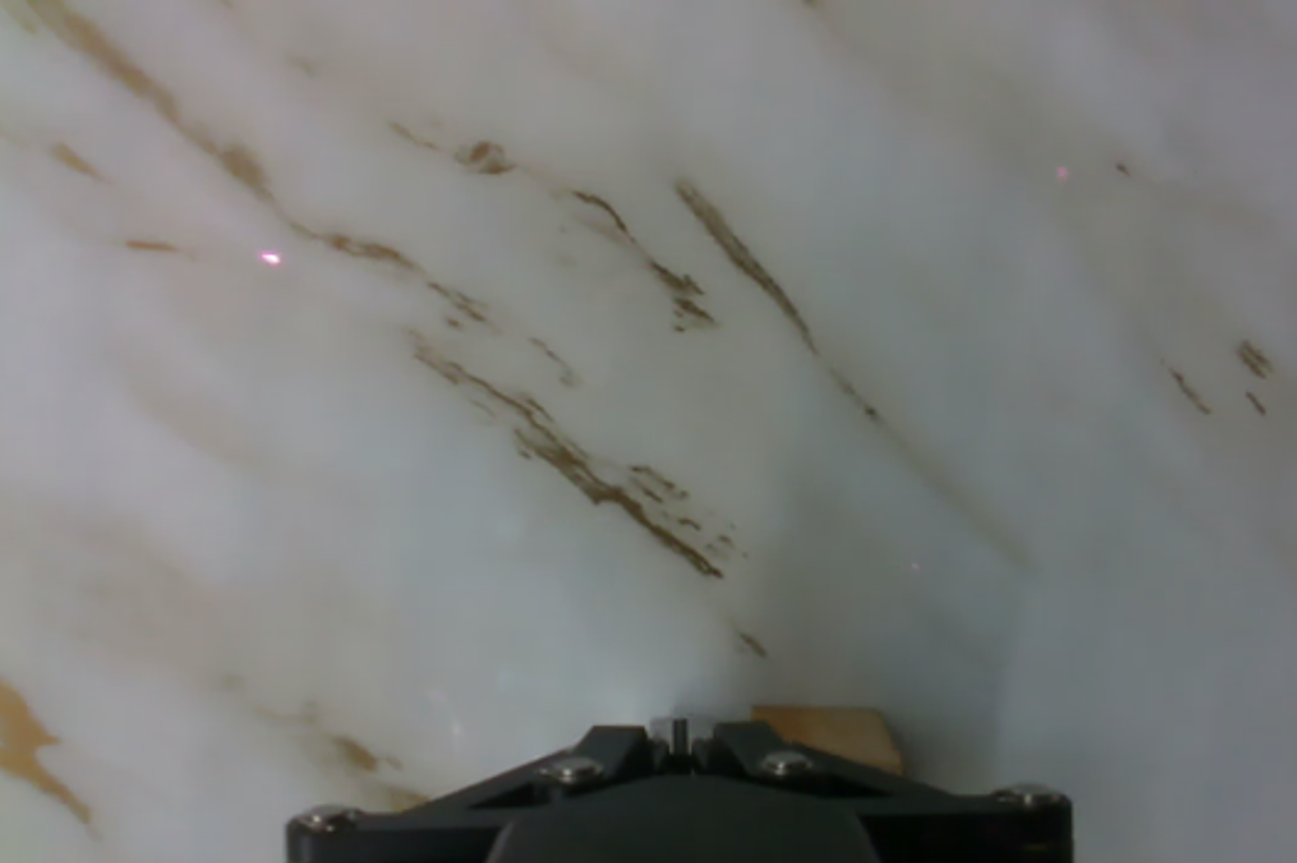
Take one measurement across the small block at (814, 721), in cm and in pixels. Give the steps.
Real size ~ 3.3 cm
Endpoints: (760, 706), (899, 746)
Size in pixels = sqrt((899 - 760)**2 + (746 - 706)**2) = 145 px
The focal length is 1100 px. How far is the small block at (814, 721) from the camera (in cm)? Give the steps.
Depth = focal length * real size / size in pixels = 1100 * 3.3 / 145 = 25.0 cm
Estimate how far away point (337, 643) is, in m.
0.257
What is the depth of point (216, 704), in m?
0.256
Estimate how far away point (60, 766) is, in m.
0.256
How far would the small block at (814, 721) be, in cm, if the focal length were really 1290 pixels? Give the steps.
Depth = focal length * real size / size in pixels = 1290 * 3.3 / 145 = 29.4 cm
